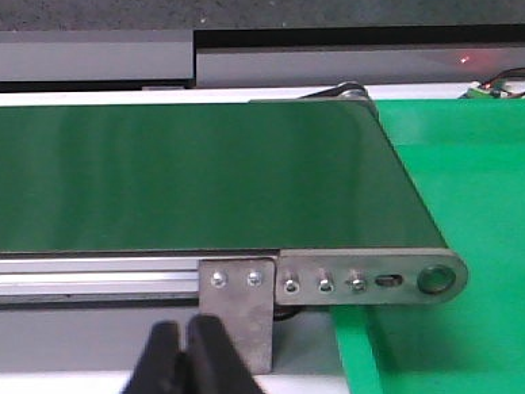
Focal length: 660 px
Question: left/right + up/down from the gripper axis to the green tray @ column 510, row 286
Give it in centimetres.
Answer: Right by 17.6 centimetres, then down by 10.8 centimetres

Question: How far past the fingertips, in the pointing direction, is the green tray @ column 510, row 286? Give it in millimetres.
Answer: 229 millimetres

